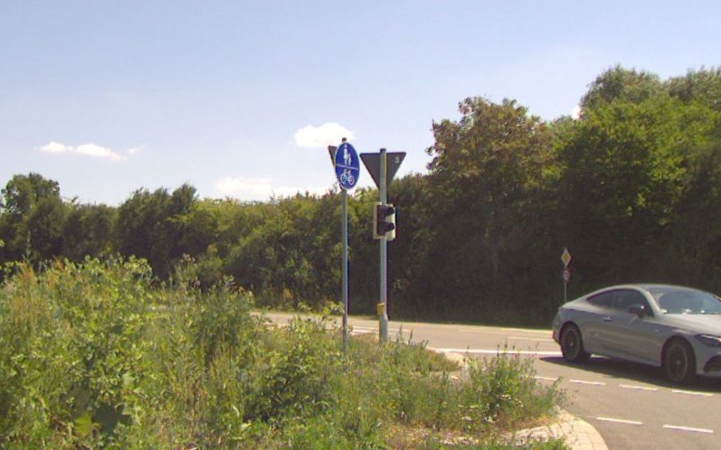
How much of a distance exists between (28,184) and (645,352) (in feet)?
223

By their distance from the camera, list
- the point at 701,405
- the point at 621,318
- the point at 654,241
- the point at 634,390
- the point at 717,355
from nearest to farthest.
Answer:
the point at 701,405 < the point at 634,390 < the point at 717,355 < the point at 621,318 < the point at 654,241

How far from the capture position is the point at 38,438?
6.39 m

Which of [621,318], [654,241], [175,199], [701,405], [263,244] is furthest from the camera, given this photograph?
[175,199]

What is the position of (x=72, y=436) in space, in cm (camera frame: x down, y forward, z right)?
(152, 636, -212)

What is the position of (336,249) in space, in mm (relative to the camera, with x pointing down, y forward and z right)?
(1360, 50813, -1395)

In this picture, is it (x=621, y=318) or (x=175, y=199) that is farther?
(x=175, y=199)

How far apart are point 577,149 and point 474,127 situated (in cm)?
467

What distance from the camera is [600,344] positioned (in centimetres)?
1670

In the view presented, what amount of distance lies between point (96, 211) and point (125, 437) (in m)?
62.8

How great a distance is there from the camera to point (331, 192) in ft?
179

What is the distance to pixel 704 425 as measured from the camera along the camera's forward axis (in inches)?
420

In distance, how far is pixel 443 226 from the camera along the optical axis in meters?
43.3

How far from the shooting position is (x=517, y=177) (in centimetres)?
4400

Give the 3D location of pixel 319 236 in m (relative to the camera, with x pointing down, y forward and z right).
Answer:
(0.65, 53.53, -2.50)

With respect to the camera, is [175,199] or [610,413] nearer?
[610,413]

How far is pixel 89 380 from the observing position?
7005 millimetres

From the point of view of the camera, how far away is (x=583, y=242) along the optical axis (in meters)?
43.0

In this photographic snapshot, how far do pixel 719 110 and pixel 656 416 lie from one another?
3865cm

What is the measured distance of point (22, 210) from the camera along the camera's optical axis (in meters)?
74.3

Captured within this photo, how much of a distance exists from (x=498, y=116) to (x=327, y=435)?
127 feet

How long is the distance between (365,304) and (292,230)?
27.2 ft

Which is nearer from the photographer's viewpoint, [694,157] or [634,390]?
[634,390]
